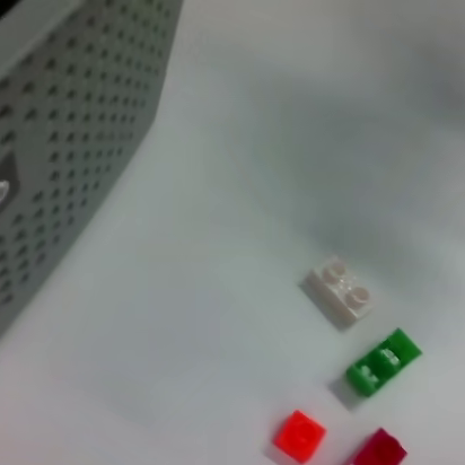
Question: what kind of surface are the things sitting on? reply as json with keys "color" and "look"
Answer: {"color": "white", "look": "plain and smooth"}

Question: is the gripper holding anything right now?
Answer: no, nothing is seen being held in this view.

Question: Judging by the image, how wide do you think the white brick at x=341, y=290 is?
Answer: About 1.7 cm

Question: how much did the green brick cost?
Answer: i can't tell the green brick's price from a photo.

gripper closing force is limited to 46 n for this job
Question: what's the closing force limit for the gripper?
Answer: 46 n

